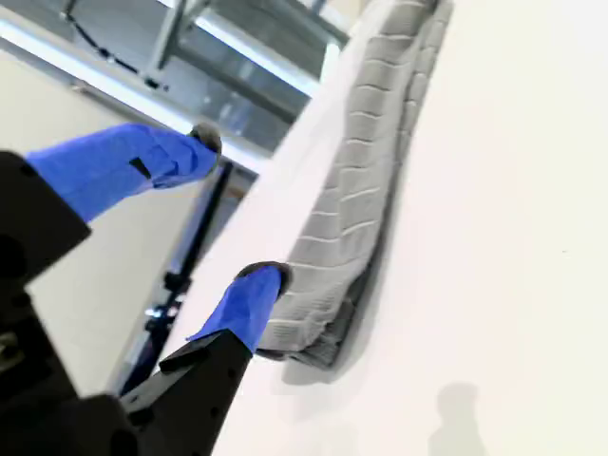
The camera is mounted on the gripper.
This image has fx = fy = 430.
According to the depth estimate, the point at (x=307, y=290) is 24.0 centimeters from the camera.
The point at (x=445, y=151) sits 25.8 centimeters from the camera.
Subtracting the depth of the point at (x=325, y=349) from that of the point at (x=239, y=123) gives 259.6 centimeters.
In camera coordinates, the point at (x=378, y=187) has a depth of 27.8 centimeters.
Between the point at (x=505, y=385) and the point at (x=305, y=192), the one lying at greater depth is the point at (x=305, y=192).
